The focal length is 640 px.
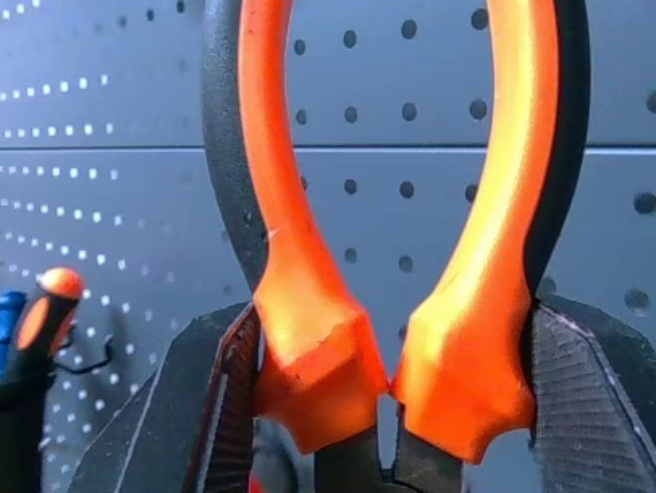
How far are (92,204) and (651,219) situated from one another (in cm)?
31.4

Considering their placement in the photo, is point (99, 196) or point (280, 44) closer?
point (280, 44)

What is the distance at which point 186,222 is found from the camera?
1.052 ft

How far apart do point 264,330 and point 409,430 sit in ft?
0.082

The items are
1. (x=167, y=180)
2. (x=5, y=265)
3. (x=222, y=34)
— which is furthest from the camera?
(x=5, y=265)

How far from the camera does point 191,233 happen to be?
1.047 feet

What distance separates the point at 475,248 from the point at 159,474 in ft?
0.164

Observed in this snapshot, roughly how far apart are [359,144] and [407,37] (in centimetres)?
4.0

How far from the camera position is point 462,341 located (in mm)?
85

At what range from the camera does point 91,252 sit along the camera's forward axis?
396mm

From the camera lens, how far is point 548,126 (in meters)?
0.085

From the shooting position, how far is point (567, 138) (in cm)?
8.6

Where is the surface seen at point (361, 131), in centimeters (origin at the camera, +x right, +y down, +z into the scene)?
(1.1, -4.1, 23.0)

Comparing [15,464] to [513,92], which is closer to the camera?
[513,92]

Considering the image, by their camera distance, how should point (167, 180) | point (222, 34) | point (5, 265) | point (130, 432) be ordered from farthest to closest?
1. point (5, 265)
2. point (167, 180)
3. point (222, 34)
4. point (130, 432)

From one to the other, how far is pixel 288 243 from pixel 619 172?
12.2 centimetres

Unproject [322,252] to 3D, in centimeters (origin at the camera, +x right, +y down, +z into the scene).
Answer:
(-0.1, 0.1, 9.0)

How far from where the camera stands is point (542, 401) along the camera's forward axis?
8.7cm

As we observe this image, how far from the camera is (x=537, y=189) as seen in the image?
3.37 inches

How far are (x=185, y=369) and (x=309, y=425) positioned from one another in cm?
2.3

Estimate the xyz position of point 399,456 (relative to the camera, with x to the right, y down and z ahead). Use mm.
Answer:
(10, 30, 88)

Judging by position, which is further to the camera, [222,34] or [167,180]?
[167,180]

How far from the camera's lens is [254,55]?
3.46 inches
